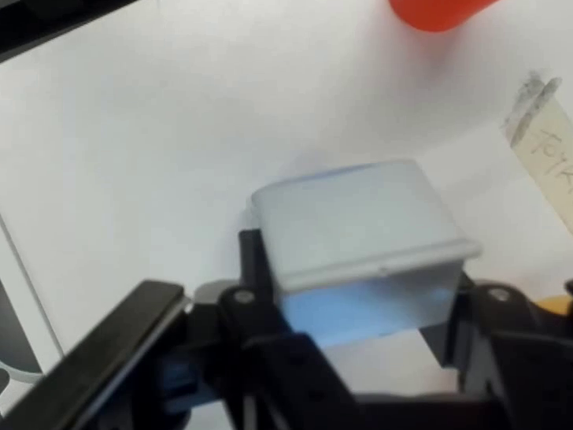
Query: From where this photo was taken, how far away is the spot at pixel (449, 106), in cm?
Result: Looks like 22.7 cm.
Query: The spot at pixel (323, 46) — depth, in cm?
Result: 22.3 cm, roughly.
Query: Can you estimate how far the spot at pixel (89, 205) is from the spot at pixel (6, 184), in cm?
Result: 3.2 cm or so.
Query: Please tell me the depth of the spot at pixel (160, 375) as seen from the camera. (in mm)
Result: Looks like 112 mm.
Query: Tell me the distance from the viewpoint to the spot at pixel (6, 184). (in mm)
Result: Roughly 212 mm.
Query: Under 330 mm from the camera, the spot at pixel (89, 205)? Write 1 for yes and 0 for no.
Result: 1
